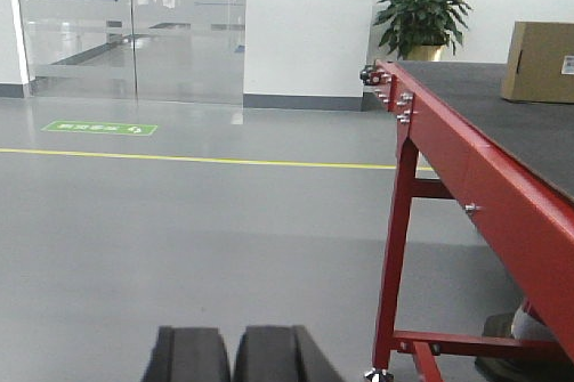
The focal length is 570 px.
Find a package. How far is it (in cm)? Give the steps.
Position in the image: (552, 62)
Opposite edges: (547, 102), (550, 22)
Span in pixels = √((550 − 547)² + (102 − 22)²) = 80 px
True span ≈ 13.8 cm
Distance from the camera = focal length × true span / span in pixels = 570 × 13.8 / 80 = 98.3 cm
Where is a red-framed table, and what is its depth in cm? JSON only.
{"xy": [504, 178], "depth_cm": 70.7}
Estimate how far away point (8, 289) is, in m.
1.87
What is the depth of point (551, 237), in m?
0.58
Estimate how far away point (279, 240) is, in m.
2.23
